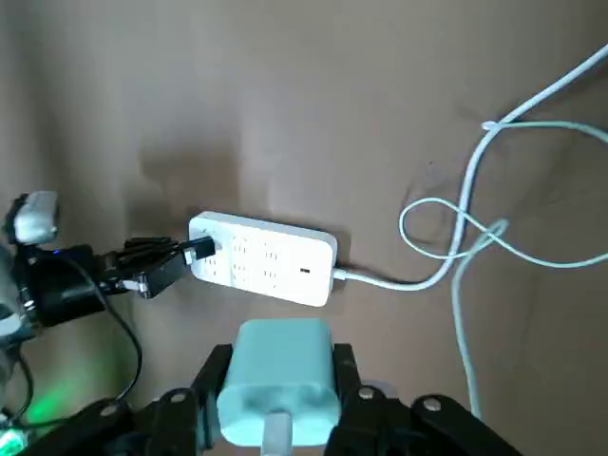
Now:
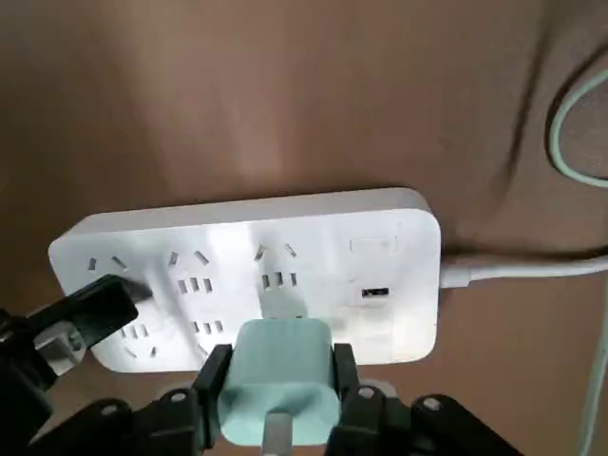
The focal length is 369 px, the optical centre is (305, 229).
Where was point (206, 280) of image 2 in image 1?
[244, 248]
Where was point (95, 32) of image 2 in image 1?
[230, 150]
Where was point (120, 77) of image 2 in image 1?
[233, 165]
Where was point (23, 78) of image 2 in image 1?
[200, 157]
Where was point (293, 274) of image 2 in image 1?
[276, 254]
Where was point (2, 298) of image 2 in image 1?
[158, 234]
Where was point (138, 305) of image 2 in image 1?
[216, 250]
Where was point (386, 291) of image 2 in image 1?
[308, 271]
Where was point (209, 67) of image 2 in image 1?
[266, 171]
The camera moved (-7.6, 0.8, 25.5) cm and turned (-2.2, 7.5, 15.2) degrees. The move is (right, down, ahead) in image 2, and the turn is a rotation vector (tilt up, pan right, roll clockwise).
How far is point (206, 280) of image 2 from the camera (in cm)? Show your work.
In image 1: (244, 248)
Lens distortion: small
Corrected for the turn = (244, 248) rotated by (2.2, -7.5, -15.2) degrees = (199, 257)
Shift in y = 257 - 280 = -23 px
Pixels from centre = 257 - 229 = 28 px
Depth = (focal length * move down - pixels from centre * move ahead) / shift = (369 * 0.8 - 28 * 25.5) / (-23) = (295.2 - 714) / (-23) = -418.8 / (-23) = 18.2 cm
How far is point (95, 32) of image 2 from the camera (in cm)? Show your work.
In image 1: (230, 150)
Lens distortion: small
Corrected for the turn = (230, 150) rotated by (2.2, -7.5, -15.2) degrees = (156, 162)
Shift in y = 162 - 32 = 130 px
Pixels from centre = 162 - 229 = -67 px
Depth = (focal length * move down - pixels from centre * move ahead) / shift = (369 * 0.8 - (-67) * 25.5) / 130 = (295.2 - (-1708.5)) / 130 = 2003.7 / 130 = 15.4 cm
